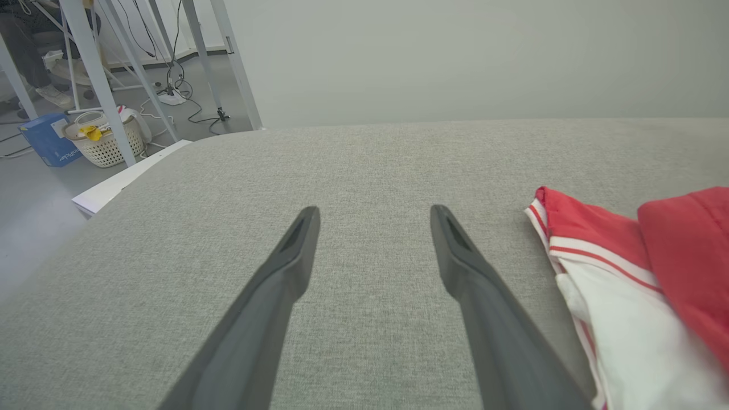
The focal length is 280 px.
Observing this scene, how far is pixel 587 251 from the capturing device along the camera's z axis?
0.530 feet

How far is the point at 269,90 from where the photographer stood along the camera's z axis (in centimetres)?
58.1

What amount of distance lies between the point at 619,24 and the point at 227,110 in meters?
1.502

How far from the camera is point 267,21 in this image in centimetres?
48.0

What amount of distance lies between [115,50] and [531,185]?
3070mm

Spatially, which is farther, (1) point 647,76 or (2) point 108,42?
(2) point 108,42

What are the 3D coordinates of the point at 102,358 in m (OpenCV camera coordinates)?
(-0.161, 0.100, 0.160)

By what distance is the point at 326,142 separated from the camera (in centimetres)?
35.0

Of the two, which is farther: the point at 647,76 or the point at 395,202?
the point at 647,76

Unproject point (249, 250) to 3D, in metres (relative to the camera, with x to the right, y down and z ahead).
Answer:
(-0.090, 0.043, 0.217)

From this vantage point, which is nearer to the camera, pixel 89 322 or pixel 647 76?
pixel 89 322

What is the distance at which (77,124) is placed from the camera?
100.6cm

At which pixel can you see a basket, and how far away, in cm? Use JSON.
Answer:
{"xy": [105, 141], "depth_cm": 99.1}

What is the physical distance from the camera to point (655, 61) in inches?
18.52

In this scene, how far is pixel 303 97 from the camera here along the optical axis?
0.573m

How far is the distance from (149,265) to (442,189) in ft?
0.823

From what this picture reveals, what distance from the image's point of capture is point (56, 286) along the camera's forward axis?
0.206m

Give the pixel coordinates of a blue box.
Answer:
(47,145)

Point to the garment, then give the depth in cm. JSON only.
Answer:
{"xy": [615, 284], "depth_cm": 15.1}

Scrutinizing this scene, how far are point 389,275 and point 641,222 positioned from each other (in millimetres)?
157
